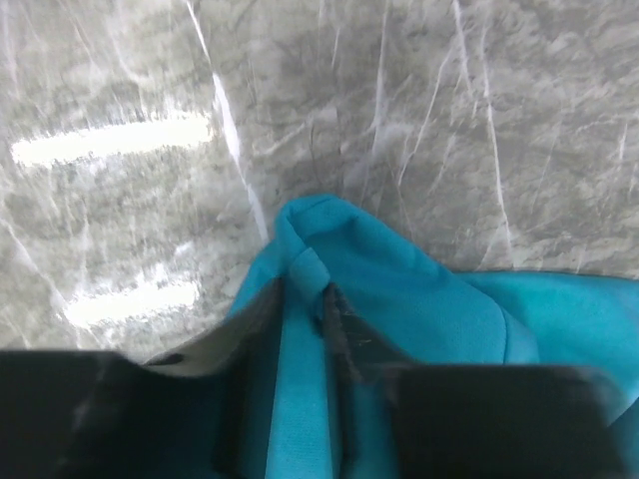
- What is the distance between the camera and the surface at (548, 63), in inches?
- 6 inches
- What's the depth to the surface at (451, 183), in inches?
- 7 inches
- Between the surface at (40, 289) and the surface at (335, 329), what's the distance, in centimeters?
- 13 centimeters
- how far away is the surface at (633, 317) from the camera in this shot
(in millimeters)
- 190 millimeters
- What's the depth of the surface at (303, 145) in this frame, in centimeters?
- 16 centimeters
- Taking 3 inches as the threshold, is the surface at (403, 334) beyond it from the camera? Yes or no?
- yes
